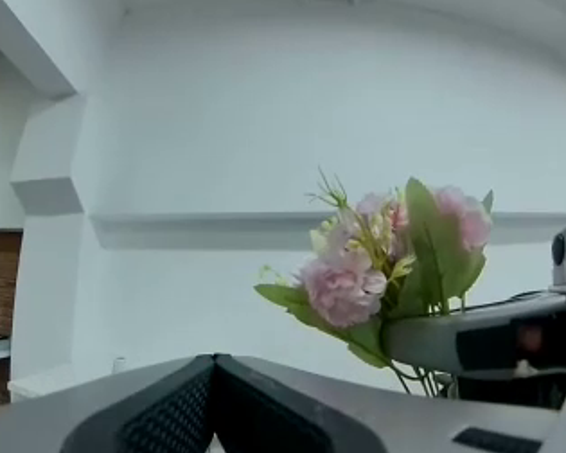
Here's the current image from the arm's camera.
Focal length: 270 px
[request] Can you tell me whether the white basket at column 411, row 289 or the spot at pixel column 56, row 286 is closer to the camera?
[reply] This photo doesn't show any white basket.
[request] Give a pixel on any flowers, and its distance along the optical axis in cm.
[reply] column 392, row 259, 17 cm
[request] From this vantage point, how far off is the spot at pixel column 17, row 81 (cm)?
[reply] The depth of the spot at pixel column 17, row 81 is 115 cm.
